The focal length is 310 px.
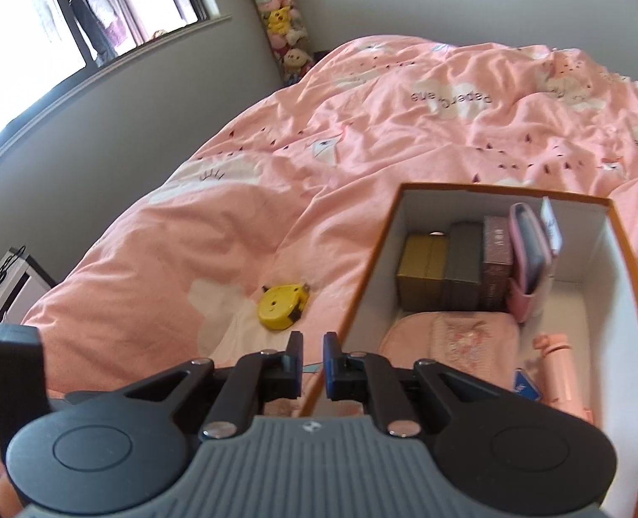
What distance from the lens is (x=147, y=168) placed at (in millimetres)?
1320

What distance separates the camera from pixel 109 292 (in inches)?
10.68

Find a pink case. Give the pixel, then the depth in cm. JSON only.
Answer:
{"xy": [528, 264], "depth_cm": 19.6}

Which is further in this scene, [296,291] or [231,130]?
[231,130]

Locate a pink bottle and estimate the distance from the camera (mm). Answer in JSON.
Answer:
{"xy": [557, 372], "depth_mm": 179}

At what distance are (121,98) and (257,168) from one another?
1.199m

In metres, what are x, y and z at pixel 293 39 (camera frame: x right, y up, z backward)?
(-0.157, 1.449, -1.701)

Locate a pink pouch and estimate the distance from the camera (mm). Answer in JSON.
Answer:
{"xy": [448, 343], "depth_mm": 234}

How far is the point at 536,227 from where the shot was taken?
0.206m

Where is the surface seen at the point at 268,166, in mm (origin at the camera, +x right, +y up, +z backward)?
(-76, 140, -456)

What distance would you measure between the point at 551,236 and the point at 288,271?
0.908 feet

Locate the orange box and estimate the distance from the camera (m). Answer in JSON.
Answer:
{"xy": [356, 314], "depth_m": 0.199}

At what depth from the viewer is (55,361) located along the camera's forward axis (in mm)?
207

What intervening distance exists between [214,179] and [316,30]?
193.3cm

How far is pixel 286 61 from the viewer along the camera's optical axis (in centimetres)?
179.6

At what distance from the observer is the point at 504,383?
19.0cm

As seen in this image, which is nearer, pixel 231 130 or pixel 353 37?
pixel 231 130

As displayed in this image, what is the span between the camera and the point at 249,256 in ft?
1.305

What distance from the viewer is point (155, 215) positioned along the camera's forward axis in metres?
0.378

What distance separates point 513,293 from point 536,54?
3.128 ft

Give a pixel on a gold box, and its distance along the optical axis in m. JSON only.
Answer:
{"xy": [421, 280], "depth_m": 0.265}

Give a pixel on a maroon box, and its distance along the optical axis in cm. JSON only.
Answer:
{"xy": [496, 264], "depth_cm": 21.4}

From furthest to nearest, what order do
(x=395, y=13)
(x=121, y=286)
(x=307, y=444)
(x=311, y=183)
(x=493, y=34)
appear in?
(x=395, y=13), (x=493, y=34), (x=311, y=183), (x=121, y=286), (x=307, y=444)
